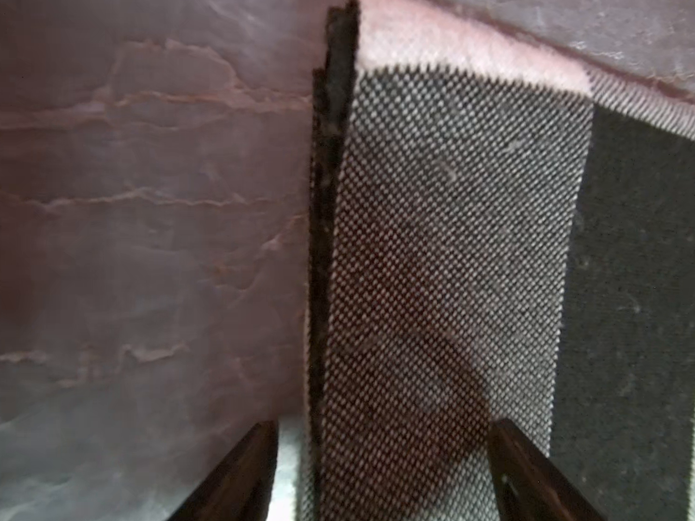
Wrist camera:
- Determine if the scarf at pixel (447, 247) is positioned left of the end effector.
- No.
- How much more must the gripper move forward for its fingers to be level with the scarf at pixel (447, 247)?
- 0.019 meters.
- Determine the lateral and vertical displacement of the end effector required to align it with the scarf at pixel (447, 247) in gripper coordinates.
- 0.018 meters right, 0.050 meters up.
